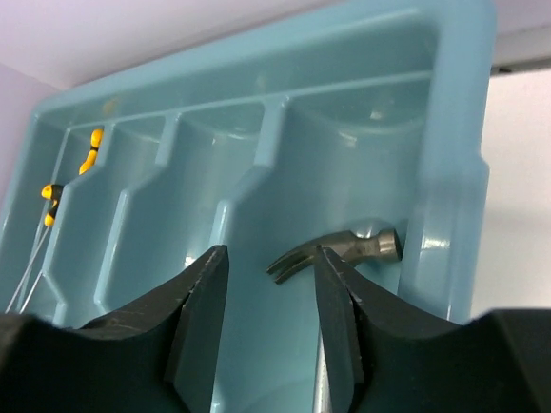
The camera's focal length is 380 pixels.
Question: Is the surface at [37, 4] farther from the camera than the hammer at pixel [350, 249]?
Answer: Yes.

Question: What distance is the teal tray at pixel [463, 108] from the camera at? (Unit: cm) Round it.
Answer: 14

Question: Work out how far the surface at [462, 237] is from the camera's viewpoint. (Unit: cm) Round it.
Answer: 13

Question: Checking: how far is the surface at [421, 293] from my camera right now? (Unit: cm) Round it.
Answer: 13

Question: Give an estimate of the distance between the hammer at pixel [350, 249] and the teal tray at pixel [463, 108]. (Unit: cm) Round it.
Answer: 11

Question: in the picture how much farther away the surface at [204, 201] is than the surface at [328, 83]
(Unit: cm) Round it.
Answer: 11

